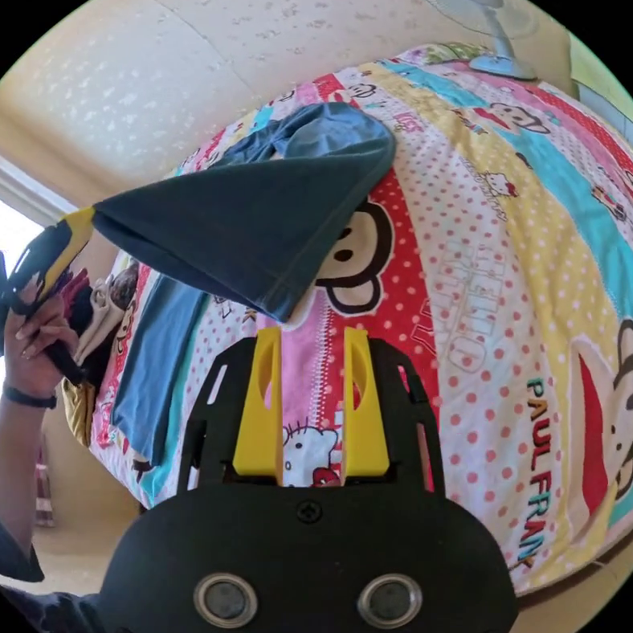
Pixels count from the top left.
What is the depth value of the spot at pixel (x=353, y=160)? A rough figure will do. about 24cm
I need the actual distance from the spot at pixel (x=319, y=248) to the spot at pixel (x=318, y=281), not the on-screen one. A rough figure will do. about 4cm
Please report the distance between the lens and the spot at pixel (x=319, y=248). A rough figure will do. about 24cm
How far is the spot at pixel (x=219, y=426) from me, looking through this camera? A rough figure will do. about 7cm
